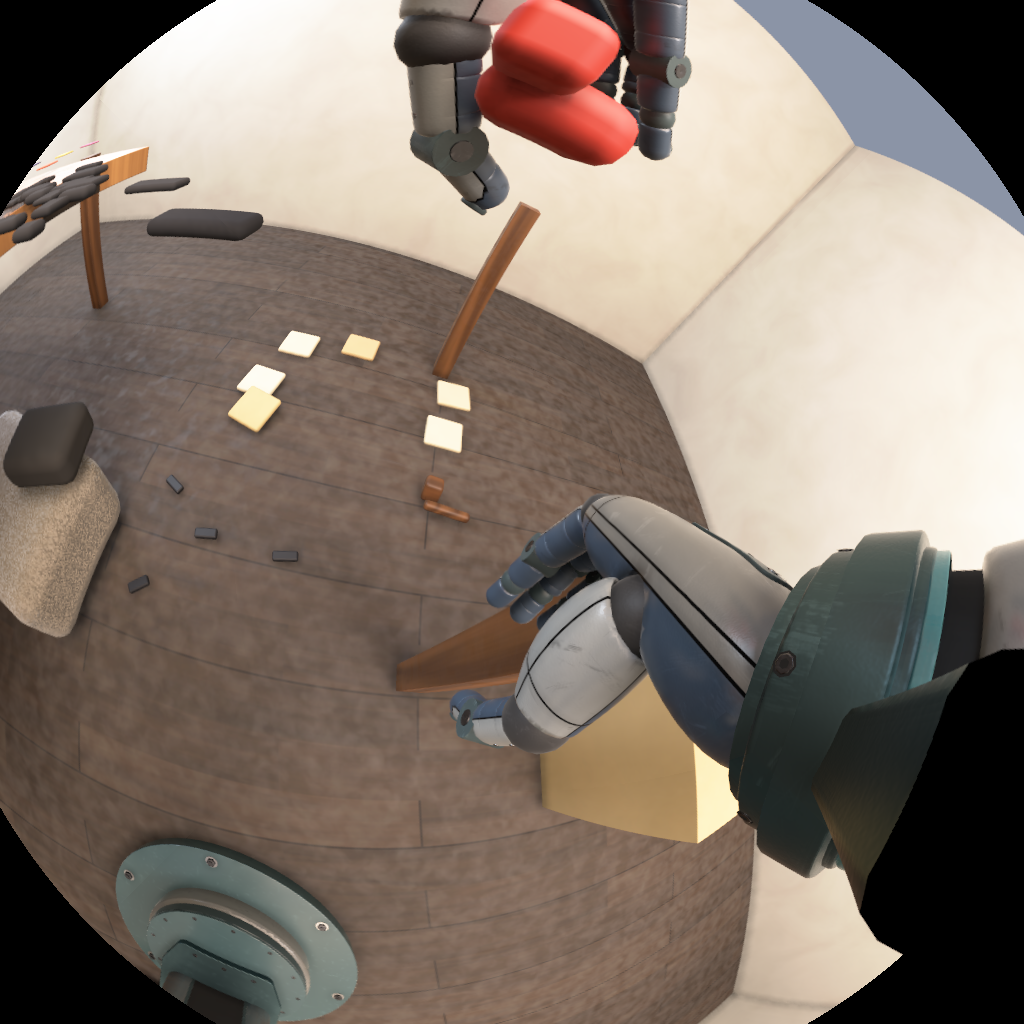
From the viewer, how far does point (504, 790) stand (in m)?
0.647

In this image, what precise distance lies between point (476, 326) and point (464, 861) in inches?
75.29

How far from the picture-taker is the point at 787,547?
3.980ft

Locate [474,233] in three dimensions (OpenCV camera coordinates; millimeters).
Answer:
(-205, -1521, 1525)

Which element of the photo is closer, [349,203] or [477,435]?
[477,435]

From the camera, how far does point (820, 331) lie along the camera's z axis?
1.099 metres

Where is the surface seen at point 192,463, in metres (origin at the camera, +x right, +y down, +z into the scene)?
(-0.805, -0.122, 0.637)

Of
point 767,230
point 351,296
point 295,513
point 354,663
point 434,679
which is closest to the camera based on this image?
point 434,679

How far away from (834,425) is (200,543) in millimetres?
2185

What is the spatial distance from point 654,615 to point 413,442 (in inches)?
40.12

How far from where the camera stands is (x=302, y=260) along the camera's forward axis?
3.915 ft

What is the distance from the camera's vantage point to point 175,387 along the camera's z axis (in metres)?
0.672

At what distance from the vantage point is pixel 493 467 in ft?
3.651

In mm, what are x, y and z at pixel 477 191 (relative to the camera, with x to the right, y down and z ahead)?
(-10, -94, 75)

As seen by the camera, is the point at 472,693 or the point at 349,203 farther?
the point at 349,203

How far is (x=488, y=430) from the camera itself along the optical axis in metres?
1.185

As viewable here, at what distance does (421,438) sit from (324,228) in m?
1.605

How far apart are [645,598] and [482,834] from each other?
863 millimetres

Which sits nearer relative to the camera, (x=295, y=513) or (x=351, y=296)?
(x=295, y=513)

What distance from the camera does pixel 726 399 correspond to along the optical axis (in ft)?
5.371

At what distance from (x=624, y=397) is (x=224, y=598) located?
196.5cm

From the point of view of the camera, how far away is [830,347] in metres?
1.057

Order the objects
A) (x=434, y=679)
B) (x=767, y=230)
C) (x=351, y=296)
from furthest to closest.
(x=767, y=230)
(x=351, y=296)
(x=434, y=679)
